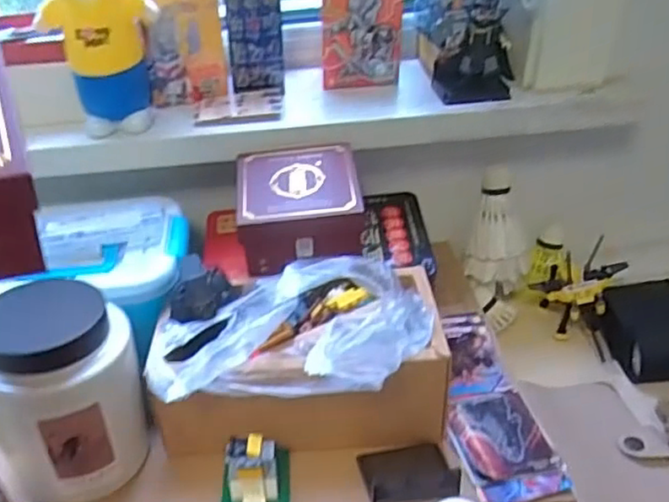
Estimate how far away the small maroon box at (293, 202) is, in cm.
54.6
